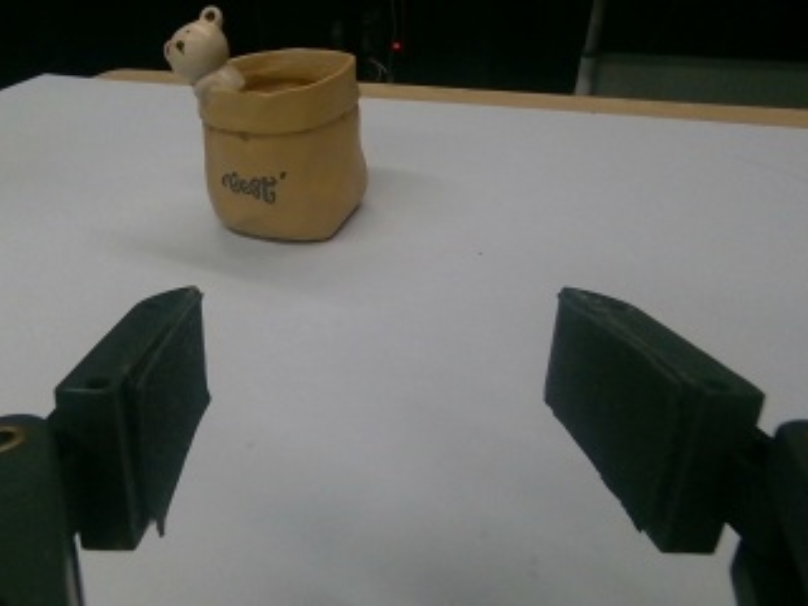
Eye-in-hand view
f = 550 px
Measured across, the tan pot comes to 7.5 centimetres.
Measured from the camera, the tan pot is 24.9 centimetres away.
